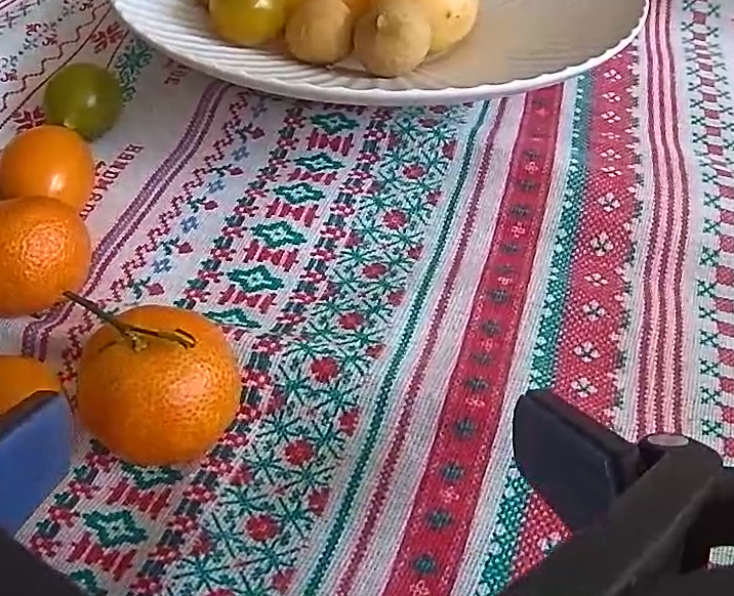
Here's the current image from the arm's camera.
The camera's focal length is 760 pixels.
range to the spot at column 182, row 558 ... 15.5 cm
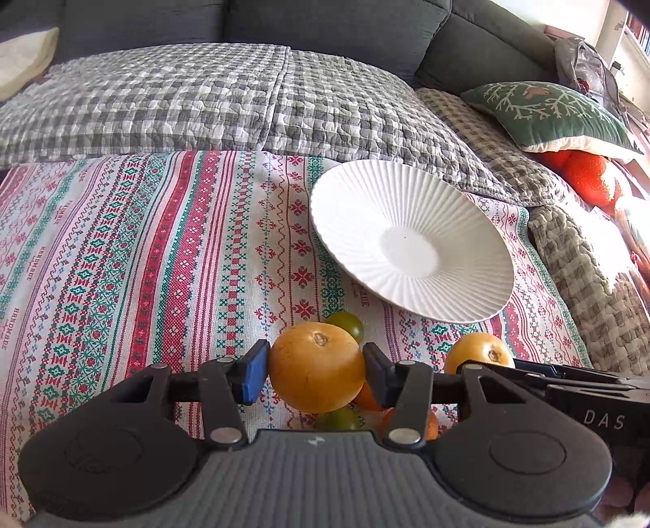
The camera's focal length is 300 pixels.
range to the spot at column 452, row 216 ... 31.4 cm
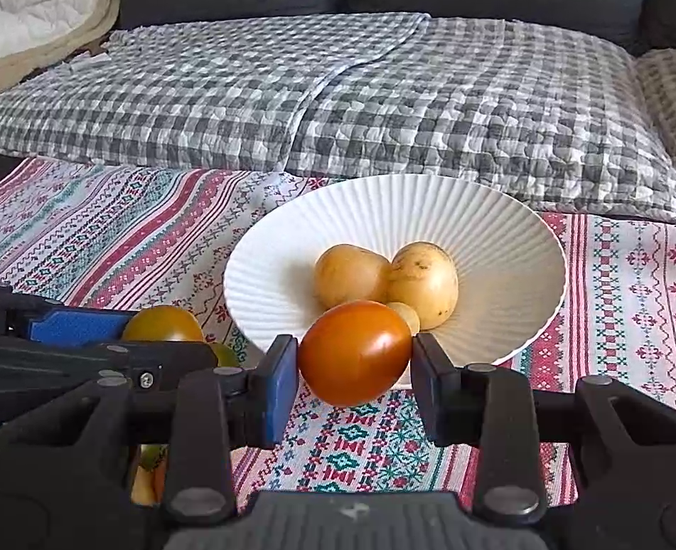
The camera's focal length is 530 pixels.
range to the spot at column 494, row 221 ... 36.0 cm
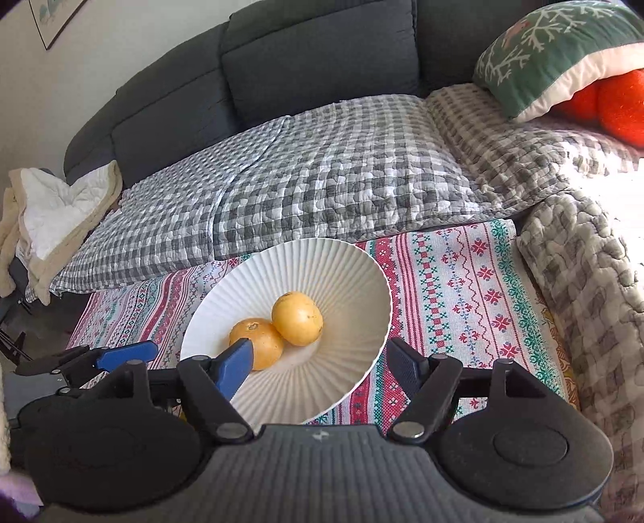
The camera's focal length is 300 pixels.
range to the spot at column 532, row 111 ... 26.6 cm
